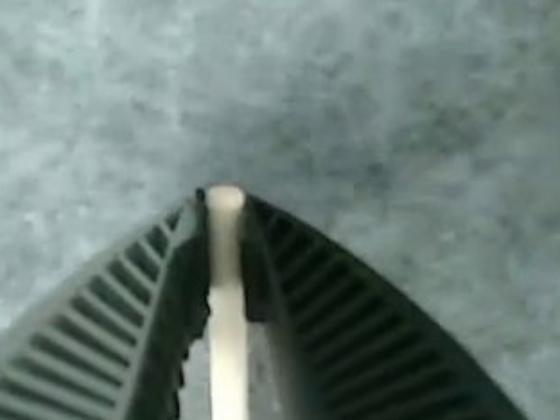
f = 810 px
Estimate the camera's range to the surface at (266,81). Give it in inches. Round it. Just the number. 5
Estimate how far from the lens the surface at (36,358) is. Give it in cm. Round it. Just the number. 10
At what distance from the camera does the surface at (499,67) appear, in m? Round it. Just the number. 0.12
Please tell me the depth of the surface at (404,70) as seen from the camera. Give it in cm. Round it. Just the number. 12
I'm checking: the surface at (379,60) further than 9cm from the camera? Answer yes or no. Yes.
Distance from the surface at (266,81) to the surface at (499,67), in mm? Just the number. 36
